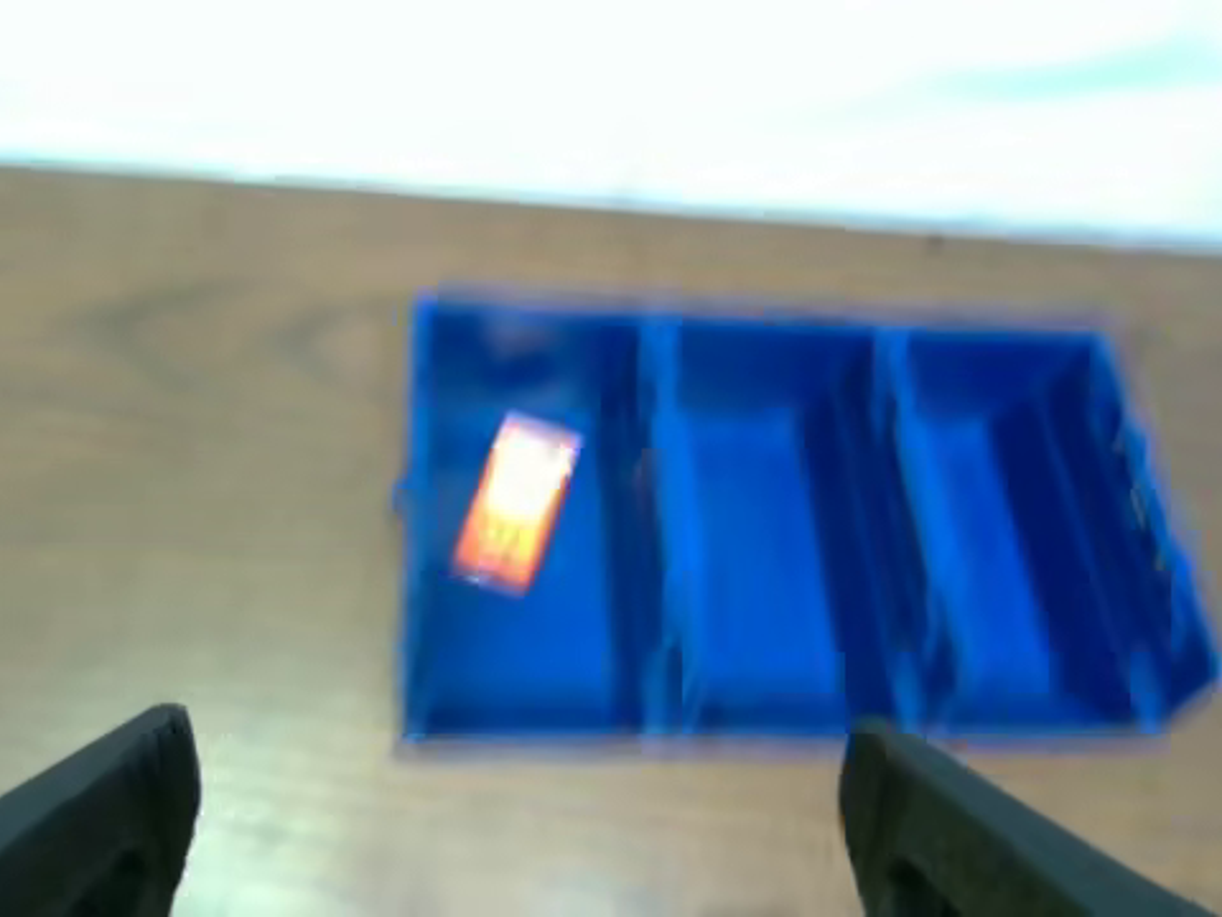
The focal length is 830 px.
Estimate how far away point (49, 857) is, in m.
0.073
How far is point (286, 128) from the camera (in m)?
0.412
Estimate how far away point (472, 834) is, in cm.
32.0
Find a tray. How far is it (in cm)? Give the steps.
Position in the image: (800, 709)
Edges: (812, 319), (812, 737)
Span in pixels = 737 - 319 = 418 px
Real span ~ 17.1 cm
Depth = focal length * real span / span in pixels = 830 * 17.1 / 418 = 34.0 cm
